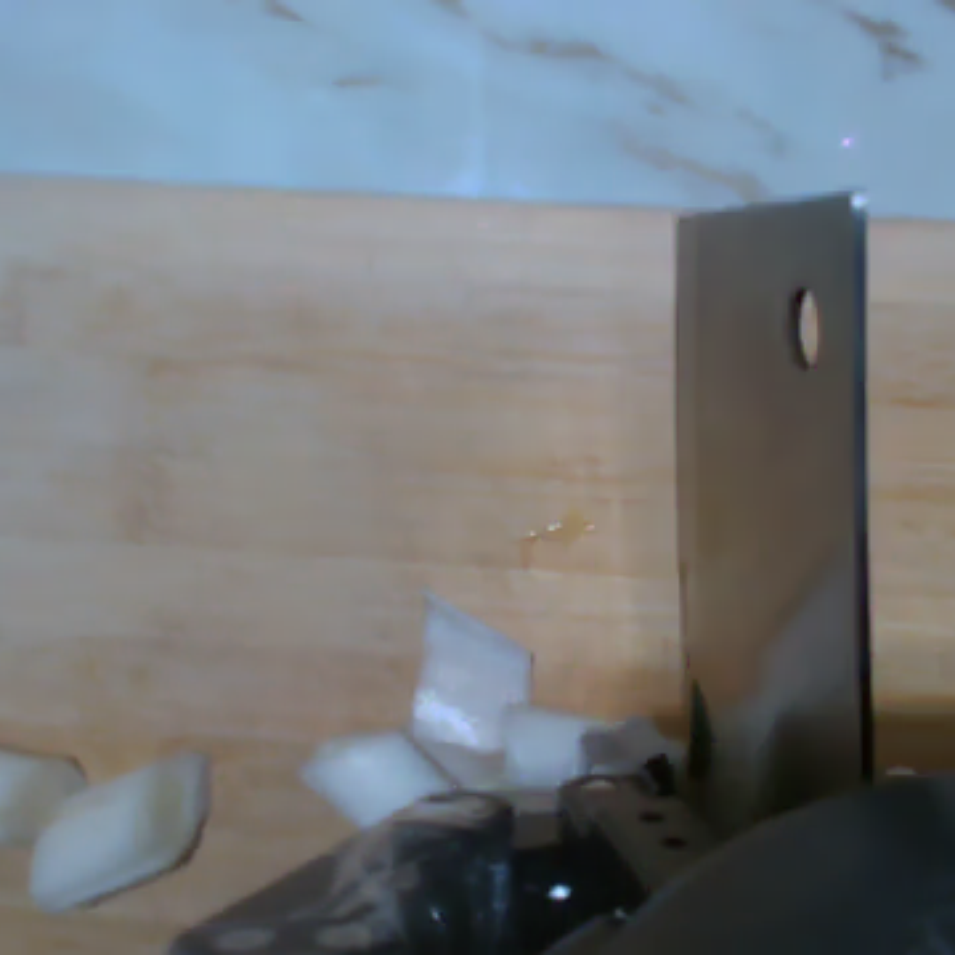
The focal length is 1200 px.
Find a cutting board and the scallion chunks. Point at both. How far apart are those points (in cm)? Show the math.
Cutting board: pixel (240, 454), depth ≈ 25.9 cm
Scallion chunks: pixel (120, 823), depth ≈ 24.2 cm
Gap across the image ≈ 7.7 cm
Depth gap = 25.9 − 24.2 = 1.7 cm
Straight-line distance = √(gap across the image² + depth gap²) = √(7.7² + 1.7²) = 7.9 cm
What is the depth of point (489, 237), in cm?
25.6
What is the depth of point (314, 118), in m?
0.278
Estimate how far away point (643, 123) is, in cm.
27.5
